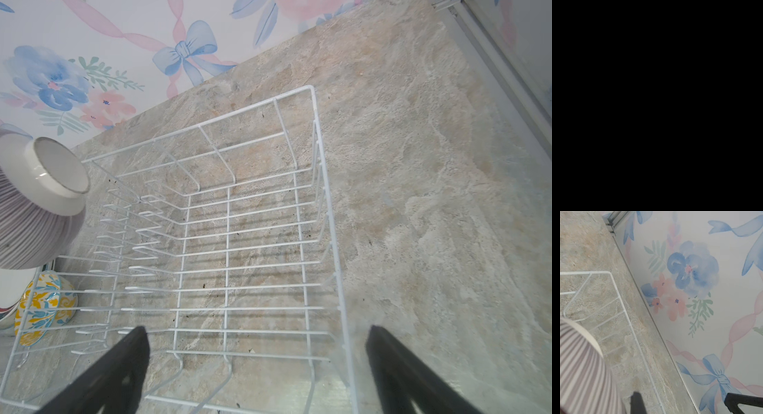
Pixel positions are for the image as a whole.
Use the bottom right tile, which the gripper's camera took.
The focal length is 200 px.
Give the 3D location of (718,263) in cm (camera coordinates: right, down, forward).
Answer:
(14.4, -12.4, 56.3)

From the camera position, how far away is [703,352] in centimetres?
64.4

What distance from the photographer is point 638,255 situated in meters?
0.676

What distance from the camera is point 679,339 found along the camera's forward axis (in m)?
0.671

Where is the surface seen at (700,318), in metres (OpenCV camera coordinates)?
(0.106, 0.013, 0.622)

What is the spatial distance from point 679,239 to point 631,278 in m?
0.178

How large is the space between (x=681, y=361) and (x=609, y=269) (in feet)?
1.178

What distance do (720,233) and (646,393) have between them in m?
0.415

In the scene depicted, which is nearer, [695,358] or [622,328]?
[622,328]

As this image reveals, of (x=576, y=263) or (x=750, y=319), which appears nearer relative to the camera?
(x=576, y=263)

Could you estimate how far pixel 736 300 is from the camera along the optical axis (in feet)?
1.851

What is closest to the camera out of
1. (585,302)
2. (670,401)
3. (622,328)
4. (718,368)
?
(585,302)

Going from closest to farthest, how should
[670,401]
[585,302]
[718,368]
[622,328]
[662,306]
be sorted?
[585,302], [622,328], [670,401], [718,368], [662,306]

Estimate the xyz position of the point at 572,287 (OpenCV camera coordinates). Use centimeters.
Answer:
(-20.2, -5.2, 41.5)

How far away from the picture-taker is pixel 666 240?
615mm

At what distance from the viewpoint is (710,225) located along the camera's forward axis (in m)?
0.549

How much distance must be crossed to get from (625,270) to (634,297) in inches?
3.36

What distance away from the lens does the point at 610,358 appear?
43.4 centimetres

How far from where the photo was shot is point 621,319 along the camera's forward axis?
50.2 cm

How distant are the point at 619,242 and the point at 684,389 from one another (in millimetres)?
492

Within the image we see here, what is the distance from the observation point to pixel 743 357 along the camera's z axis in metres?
0.590

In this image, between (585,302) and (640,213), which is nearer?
(585,302)

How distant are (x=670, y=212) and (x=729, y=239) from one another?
0.597ft
